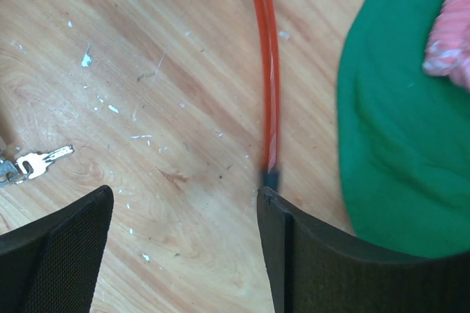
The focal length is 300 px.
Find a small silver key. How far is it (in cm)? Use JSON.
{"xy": [39, 162], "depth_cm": 23.4}
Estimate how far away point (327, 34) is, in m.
0.255
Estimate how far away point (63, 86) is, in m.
0.231
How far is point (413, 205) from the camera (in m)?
0.256
